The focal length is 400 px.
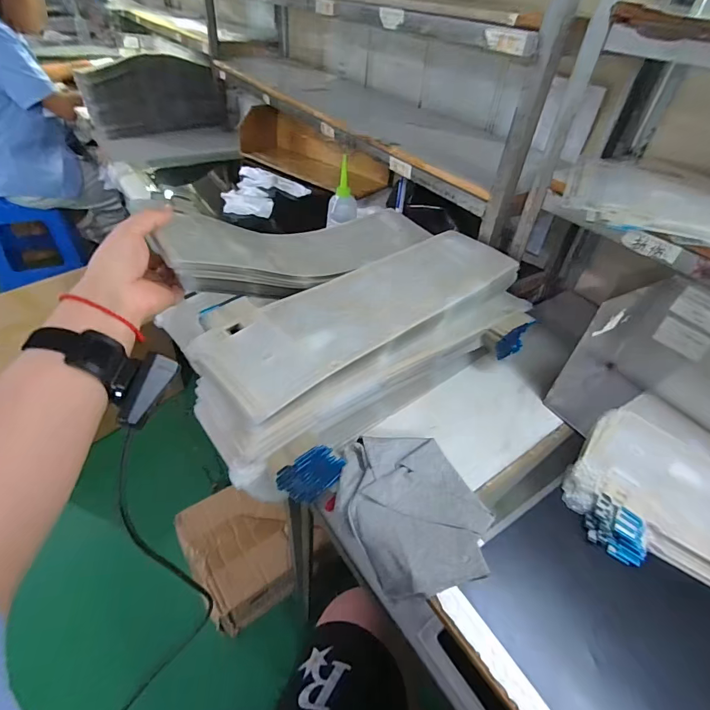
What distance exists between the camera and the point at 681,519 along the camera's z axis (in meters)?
0.442

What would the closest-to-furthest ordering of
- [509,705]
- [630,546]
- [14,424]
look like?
[14,424], [509,705], [630,546]

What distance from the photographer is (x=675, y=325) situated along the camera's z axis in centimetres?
56.9

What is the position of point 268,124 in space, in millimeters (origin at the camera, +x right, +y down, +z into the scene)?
(-273, -730, 1270)

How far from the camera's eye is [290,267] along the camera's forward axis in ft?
1.717

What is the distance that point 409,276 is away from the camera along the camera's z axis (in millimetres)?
526

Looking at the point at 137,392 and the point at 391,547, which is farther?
the point at 391,547

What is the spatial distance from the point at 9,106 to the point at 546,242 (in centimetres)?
193.0

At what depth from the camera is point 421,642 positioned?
0.506m

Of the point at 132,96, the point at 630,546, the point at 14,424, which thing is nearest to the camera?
the point at 14,424

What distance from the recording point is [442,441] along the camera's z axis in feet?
1.681

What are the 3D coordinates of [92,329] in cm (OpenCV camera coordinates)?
(-22.5, -2.1, 34.5)

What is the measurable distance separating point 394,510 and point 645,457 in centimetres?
32.5

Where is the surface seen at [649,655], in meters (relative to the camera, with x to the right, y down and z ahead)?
(0.264, 0.270, 0.361)

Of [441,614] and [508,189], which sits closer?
[441,614]

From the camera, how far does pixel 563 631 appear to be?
36.6 centimetres

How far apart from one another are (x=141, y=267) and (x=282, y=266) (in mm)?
168

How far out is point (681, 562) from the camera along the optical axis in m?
0.422

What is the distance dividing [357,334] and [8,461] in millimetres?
301

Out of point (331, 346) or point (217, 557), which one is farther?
point (217, 557)

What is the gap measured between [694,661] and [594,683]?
105 millimetres

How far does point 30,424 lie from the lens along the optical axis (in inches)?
11.71

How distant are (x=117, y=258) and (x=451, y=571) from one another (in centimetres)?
43.7
